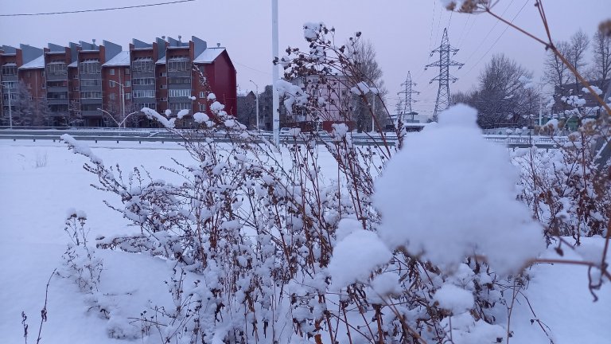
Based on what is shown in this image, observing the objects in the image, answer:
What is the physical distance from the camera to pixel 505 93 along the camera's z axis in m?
18.9

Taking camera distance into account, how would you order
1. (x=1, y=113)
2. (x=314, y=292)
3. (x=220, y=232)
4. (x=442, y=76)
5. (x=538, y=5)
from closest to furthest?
(x=538, y=5) < (x=314, y=292) < (x=220, y=232) < (x=442, y=76) < (x=1, y=113)

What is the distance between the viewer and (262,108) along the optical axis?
55562mm

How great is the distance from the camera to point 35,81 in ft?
156

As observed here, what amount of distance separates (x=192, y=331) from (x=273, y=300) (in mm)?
581

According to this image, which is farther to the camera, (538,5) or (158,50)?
(158,50)

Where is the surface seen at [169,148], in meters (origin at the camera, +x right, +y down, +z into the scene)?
(-5.75, -0.99, 16.69)

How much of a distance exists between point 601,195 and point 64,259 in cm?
403

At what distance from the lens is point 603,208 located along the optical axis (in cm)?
358

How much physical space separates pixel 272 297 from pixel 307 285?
3.63ft

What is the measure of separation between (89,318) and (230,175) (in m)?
1.56

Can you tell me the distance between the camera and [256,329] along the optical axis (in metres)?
2.47

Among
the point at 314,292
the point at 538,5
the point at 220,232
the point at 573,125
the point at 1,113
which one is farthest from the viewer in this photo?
the point at 1,113

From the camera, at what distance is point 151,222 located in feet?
12.6

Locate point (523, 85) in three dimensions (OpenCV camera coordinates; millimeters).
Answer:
(2278, -900, 4109)

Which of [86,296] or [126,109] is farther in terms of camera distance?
[126,109]

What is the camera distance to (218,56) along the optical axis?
3719 centimetres

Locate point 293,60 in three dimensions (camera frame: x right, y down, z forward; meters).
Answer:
(-0.08, -0.75, 2.67)

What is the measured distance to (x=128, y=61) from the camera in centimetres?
4650

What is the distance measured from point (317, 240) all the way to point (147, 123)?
1737 inches

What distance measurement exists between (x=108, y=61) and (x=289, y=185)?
5161cm

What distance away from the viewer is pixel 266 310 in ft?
8.42

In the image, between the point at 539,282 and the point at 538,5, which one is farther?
the point at 539,282
